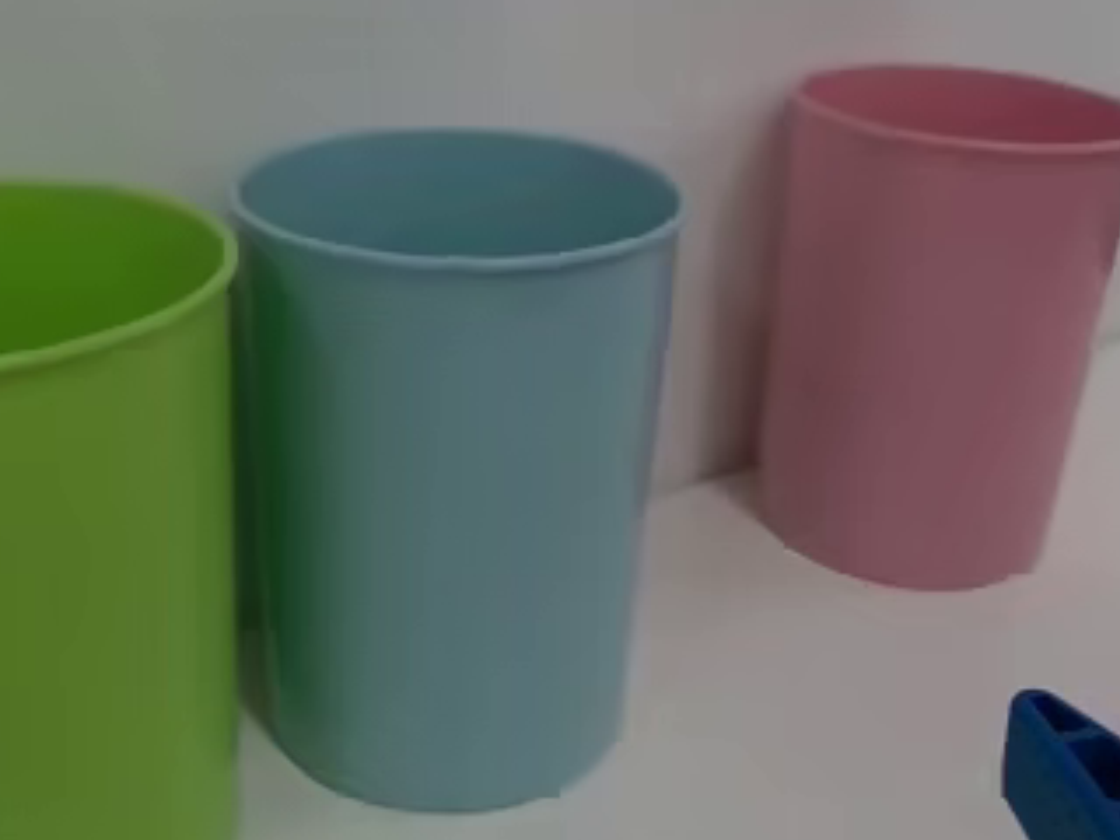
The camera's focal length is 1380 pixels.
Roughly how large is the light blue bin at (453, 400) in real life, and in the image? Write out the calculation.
Actual span: about 26.8 cm
Edges: (456, 131), (456, 810)
Apparent span = 810 - 131 = 679 px
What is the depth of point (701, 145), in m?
0.67
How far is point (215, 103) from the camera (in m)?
0.53
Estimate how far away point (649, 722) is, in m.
0.57
